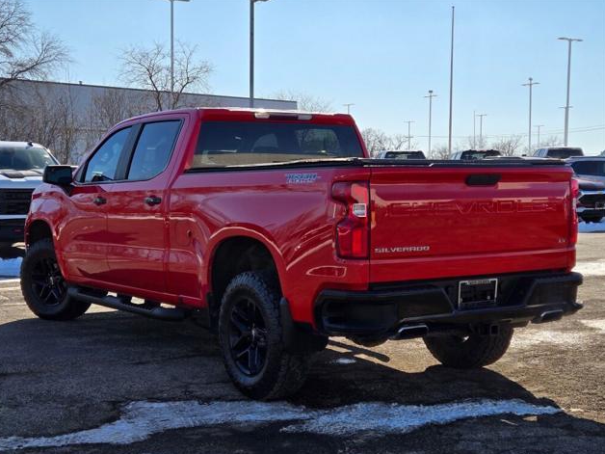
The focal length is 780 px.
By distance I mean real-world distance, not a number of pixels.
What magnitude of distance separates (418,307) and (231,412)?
1.35 metres

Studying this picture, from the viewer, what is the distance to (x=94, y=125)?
127 feet

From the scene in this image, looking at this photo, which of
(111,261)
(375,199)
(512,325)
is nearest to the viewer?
(375,199)

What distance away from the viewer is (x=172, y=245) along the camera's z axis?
586 cm

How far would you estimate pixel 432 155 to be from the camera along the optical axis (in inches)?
2872

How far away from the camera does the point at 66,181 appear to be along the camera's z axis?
23.7 ft

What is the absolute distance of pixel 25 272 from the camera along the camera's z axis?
8106 mm

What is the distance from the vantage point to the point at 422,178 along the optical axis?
4.52 meters

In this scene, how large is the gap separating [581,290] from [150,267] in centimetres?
592

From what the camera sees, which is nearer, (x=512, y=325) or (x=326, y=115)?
(x=512, y=325)

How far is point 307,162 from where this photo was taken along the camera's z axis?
4668 mm

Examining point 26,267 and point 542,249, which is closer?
point 542,249

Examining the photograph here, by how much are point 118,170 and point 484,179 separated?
3.33 meters

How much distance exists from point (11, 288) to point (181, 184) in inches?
210

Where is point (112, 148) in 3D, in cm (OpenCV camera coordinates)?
(-171, -70, 700)

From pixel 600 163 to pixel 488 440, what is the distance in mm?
21248

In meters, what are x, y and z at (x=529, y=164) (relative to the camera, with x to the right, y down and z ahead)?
(1.47, -0.40, 5.05)

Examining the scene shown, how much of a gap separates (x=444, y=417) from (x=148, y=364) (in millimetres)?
2452

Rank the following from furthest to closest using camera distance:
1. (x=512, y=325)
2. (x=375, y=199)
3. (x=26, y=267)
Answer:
(x=26, y=267), (x=512, y=325), (x=375, y=199)

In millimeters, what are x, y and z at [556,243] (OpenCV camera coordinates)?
(1673, 108, 5151)

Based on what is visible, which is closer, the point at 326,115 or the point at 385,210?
the point at 385,210

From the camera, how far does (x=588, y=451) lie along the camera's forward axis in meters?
4.18

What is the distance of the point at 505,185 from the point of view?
4.88 metres
